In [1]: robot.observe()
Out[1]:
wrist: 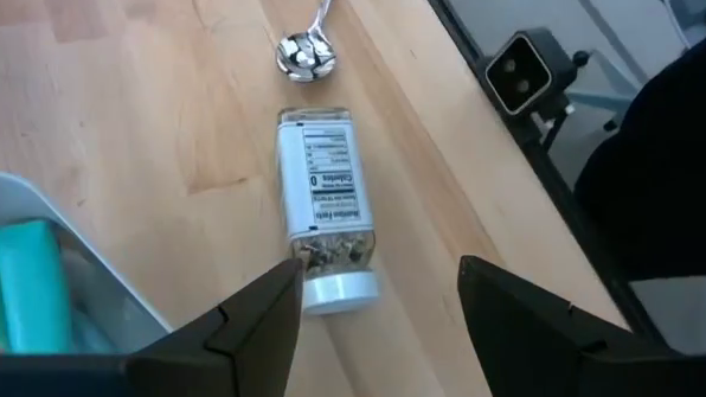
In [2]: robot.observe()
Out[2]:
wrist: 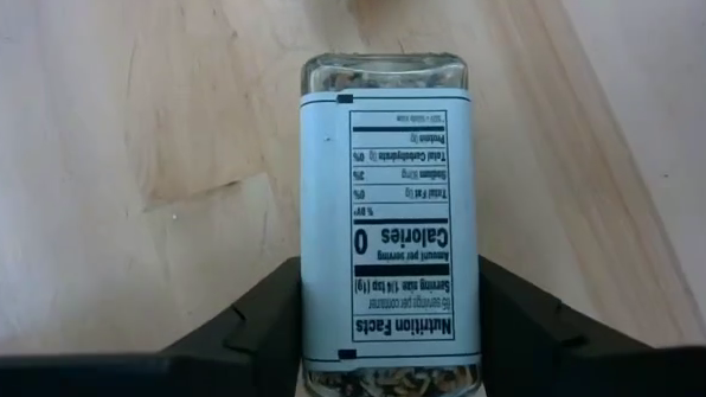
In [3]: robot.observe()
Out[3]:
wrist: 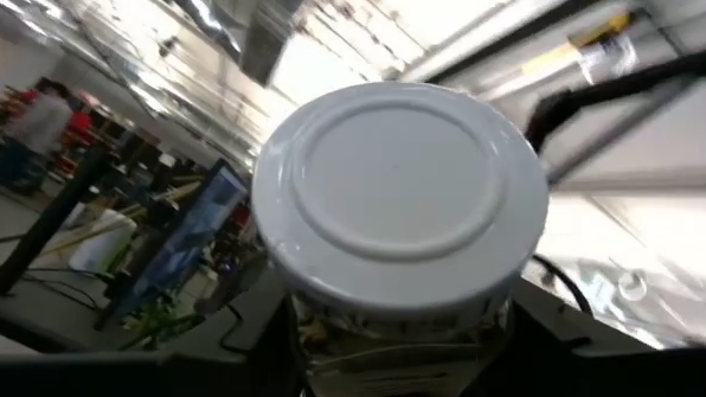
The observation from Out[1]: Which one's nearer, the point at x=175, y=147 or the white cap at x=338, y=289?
The white cap at x=338, y=289
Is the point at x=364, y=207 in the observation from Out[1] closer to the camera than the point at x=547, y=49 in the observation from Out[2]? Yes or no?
No
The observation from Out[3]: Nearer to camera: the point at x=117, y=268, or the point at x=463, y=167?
The point at x=463, y=167
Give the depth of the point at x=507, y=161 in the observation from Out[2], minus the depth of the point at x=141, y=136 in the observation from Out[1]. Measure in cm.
-9.0 cm
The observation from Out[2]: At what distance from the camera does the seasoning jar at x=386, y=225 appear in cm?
Approx. 8.6 cm
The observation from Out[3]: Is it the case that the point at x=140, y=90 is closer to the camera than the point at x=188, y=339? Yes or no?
No
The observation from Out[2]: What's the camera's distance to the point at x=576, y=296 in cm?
Approx. 12.9 cm
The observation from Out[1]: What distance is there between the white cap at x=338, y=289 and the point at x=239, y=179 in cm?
Approx. 9.7 cm
